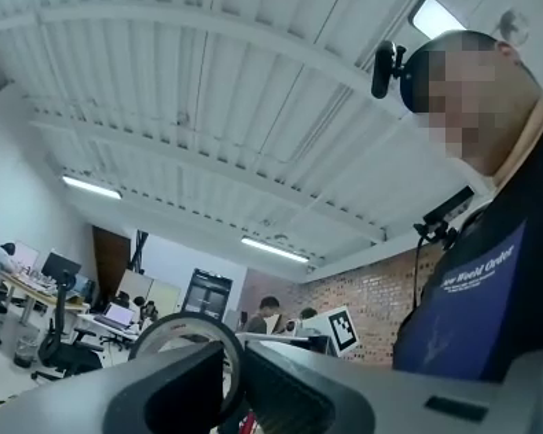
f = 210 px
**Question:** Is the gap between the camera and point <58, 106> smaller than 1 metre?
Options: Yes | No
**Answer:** No

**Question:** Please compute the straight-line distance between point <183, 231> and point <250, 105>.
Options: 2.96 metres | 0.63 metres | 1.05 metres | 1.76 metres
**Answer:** 2.96 metres

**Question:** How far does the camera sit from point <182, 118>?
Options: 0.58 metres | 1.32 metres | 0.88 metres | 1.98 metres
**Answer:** 1.98 metres

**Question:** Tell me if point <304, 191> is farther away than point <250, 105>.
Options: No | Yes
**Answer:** Yes

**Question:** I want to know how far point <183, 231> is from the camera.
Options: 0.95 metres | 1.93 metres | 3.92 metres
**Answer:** 3.92 metres

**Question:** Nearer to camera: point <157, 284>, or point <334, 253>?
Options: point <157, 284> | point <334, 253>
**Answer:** point <334, 253>

